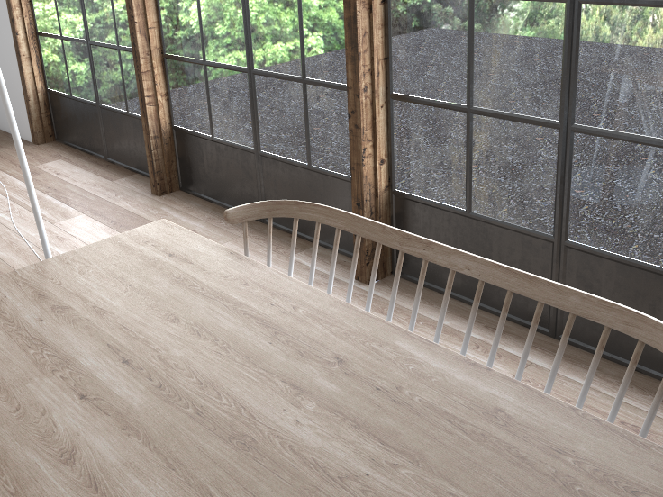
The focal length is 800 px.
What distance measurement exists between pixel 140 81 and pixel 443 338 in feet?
8.00

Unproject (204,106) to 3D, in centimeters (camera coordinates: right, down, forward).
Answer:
(-72, -79, 438)

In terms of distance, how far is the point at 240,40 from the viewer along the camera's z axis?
3.94 meters

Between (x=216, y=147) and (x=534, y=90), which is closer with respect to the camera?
(x=534, y=90)

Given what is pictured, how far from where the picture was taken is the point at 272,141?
403cm

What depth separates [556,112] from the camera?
2786mm

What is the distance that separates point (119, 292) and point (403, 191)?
173 centimetres

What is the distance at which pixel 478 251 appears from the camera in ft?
10.7

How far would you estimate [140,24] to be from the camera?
14.4ft

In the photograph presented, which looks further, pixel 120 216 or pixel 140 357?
pixel 120 216

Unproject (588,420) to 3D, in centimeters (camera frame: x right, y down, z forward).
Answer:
(45, 30, 145)

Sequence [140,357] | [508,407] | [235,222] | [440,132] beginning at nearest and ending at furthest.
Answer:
[508,407], [140,357], [235,222], [440,132]

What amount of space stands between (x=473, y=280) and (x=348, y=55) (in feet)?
3.47

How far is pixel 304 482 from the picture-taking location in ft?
4.37

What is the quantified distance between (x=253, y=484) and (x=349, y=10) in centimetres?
225

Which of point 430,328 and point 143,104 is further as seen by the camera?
point 143,104

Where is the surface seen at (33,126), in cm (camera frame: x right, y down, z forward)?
(-228, -93, 593)

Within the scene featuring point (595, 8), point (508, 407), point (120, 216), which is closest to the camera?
point (508, 407)

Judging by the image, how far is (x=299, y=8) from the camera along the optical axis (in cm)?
355

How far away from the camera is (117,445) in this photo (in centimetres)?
143

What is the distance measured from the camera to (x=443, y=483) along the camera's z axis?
1.32 meters

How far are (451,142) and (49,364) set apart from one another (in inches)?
76.7

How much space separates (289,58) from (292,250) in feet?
5.38
